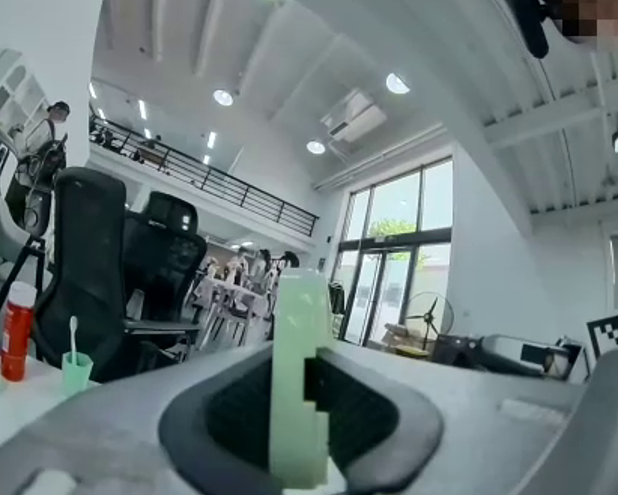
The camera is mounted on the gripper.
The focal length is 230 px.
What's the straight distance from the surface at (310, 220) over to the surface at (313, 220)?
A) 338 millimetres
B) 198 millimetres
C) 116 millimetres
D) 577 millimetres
C
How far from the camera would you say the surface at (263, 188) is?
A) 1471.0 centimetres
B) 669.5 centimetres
B
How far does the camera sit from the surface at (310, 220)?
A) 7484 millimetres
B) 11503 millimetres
A
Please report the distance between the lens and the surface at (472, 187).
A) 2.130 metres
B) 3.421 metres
B
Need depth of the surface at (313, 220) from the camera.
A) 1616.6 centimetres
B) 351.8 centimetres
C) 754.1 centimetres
C
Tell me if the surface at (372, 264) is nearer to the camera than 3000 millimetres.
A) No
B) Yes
A
